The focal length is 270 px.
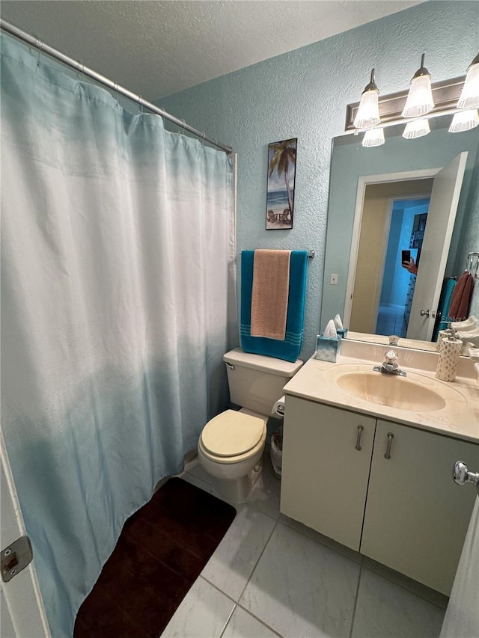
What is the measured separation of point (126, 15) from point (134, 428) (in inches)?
74.7

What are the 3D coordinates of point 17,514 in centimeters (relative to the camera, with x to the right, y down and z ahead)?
(-38, 33, 45)

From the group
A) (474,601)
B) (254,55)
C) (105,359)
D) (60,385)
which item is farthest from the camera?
(254,55)

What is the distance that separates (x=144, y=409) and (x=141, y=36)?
1.84m

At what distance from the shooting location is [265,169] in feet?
5.17

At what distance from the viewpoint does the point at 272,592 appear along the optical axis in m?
1.13

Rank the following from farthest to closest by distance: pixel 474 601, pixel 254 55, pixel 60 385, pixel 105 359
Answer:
1. pixel 254 55
2. pixel 105 359
3. pixel 60 385
4. pixel 474 601

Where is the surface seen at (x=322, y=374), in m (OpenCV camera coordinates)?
(0.40, 0.27, 1.29)

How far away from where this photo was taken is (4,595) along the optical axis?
1.41 feet

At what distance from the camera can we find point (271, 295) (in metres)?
1.61

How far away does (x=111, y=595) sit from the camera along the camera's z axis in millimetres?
1113

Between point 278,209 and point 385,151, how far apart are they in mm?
581

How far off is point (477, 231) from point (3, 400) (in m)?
1.91

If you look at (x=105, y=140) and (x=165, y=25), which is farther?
(x=165, y=25)

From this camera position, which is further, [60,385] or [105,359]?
[105,359]

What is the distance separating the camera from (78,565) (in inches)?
42.1

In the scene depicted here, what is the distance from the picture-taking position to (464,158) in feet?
3.84

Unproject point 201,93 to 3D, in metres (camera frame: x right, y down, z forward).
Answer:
(-0.24, -1.41, 1.66)

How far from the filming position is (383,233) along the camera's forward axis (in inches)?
52.6

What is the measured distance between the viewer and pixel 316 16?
117 cm

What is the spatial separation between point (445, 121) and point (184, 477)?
92.2 inches

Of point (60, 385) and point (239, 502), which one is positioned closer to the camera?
point (60, 385)

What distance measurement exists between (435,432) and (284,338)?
86cm
